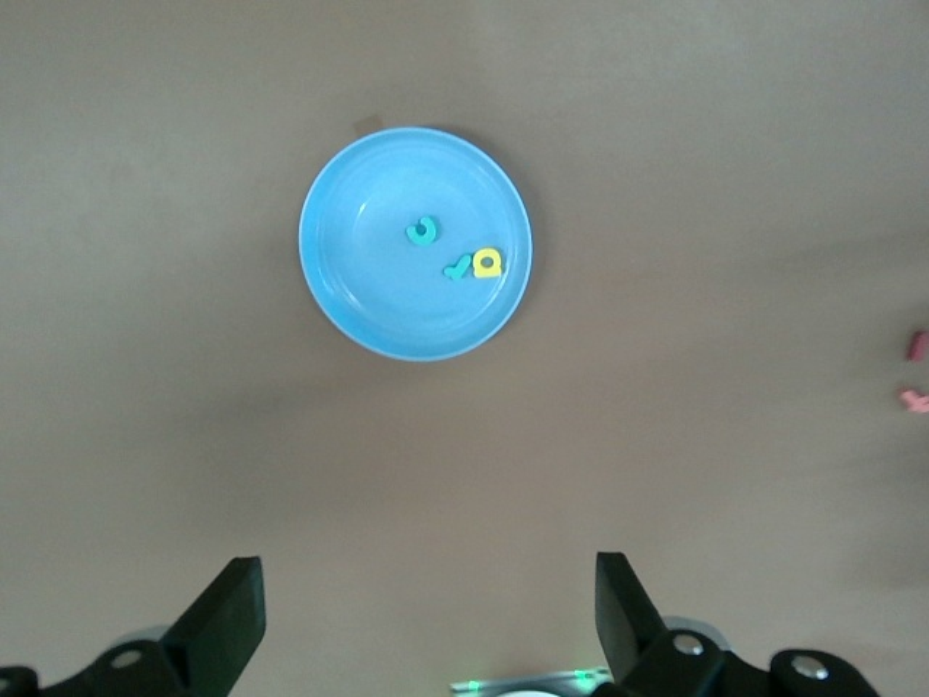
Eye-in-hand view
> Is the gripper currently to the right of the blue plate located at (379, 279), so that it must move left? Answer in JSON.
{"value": true}
